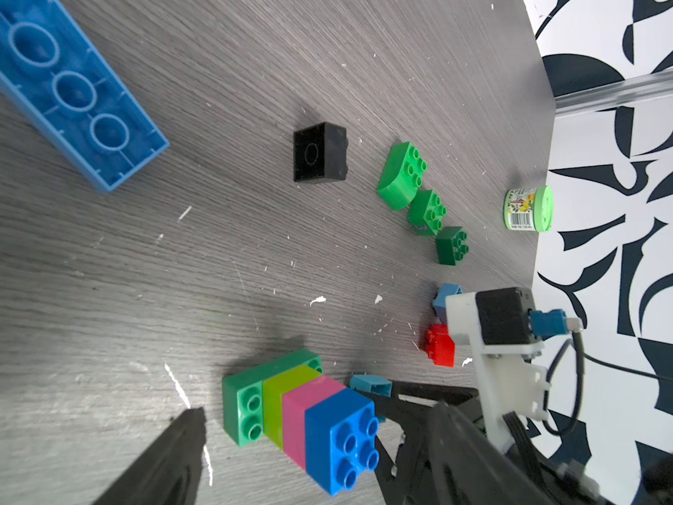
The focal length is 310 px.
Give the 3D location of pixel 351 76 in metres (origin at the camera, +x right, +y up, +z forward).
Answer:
(0.011, 0.130, 0.245)

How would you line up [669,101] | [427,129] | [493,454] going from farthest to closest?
[669,101] → [427,129] → [493,454]

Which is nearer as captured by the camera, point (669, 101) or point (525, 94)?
point (525, 94)

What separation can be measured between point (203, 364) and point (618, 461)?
76.7 cm

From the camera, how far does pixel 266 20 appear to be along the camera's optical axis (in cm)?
18.7

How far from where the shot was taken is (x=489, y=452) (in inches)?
2.77

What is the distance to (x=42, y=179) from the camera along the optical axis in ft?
0.383

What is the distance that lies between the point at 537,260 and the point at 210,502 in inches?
30.90

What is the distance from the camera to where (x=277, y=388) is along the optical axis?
170 mm

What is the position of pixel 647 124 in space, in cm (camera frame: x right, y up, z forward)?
(63.8, 24.7, 68.9)

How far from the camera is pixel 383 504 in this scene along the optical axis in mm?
314

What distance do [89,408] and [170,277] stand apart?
6.4cm

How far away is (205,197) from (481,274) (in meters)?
0.421

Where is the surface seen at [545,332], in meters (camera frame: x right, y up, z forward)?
(0.128, -0.046, 0.202)

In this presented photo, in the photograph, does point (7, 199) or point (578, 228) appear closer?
point (7, 199)

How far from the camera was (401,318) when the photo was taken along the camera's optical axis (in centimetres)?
31.8

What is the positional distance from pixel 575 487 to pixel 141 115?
26.7 cm

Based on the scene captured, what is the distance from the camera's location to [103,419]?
0.137 m

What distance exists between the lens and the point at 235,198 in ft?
0.590

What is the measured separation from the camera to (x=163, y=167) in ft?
0.491

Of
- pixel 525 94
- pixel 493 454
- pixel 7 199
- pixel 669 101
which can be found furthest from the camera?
pixel 669 101

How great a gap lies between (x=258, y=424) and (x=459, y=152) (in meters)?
0.360

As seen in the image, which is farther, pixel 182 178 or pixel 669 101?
pixel 669 101
